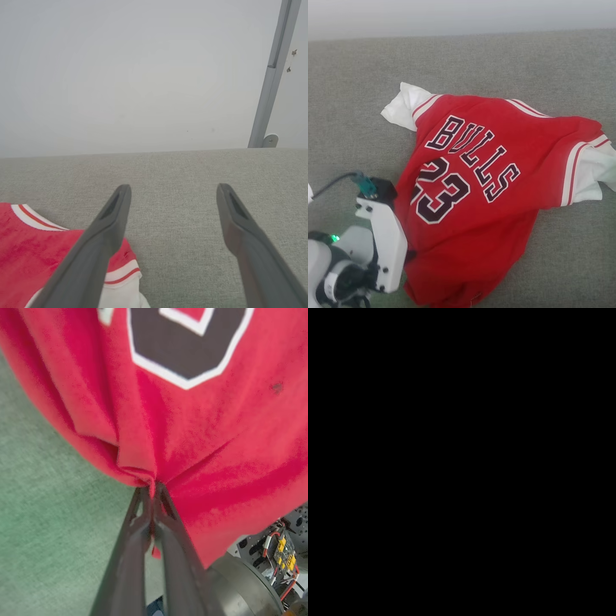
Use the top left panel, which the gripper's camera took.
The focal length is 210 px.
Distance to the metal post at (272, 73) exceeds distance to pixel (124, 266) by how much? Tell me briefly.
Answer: By about 29.4 centimetres.
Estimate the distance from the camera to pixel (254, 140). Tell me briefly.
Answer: Approximately 59.5 centimetres.
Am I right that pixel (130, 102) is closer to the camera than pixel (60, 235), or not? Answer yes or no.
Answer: No.
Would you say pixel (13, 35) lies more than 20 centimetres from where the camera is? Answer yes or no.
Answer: Yes.
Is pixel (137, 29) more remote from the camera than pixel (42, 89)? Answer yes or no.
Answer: No.
